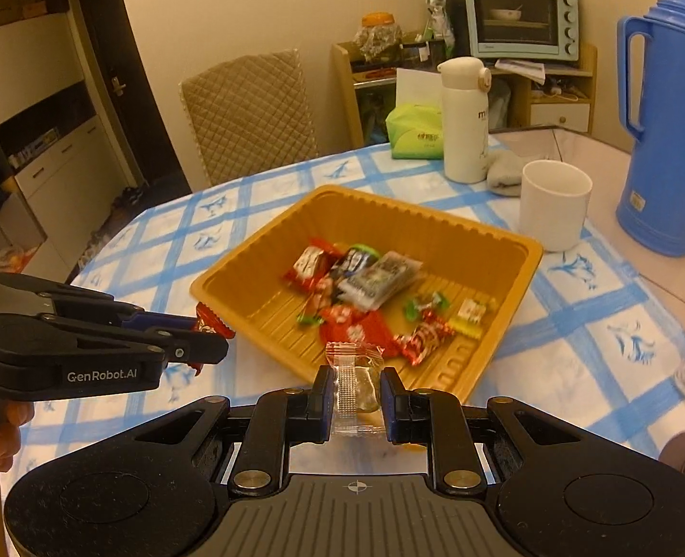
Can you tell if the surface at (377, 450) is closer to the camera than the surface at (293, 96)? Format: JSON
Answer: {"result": true}
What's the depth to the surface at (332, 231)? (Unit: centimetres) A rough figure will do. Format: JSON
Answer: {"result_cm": 44}
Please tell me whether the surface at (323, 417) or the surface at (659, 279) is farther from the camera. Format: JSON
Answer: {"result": "surface at (659, 279)"}
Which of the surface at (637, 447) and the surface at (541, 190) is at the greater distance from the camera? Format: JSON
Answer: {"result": "surface at (541, 190)"}
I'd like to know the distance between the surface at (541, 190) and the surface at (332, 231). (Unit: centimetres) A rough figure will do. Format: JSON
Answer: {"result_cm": 25}
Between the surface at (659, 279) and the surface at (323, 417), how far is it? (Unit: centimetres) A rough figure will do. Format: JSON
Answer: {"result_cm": 43}
